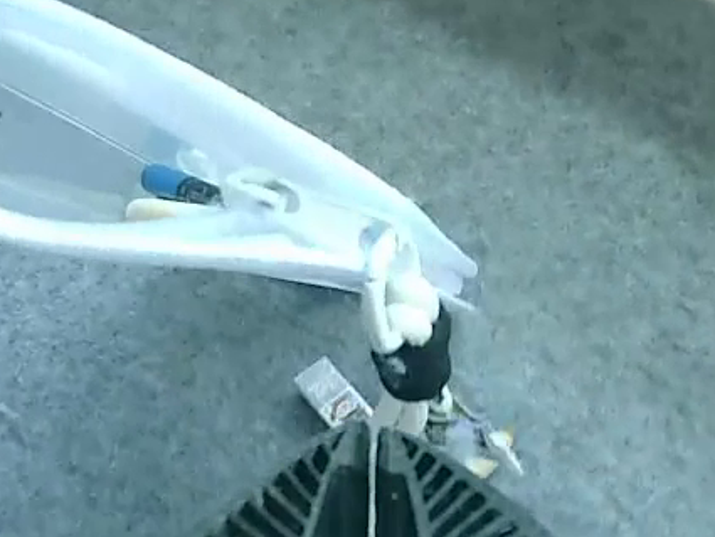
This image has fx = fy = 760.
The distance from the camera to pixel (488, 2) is 420 millimetres.
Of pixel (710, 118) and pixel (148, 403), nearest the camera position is pixel (148, 403).
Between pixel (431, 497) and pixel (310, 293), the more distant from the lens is pixel (310, 293).
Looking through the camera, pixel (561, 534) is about 271 millimetres away.
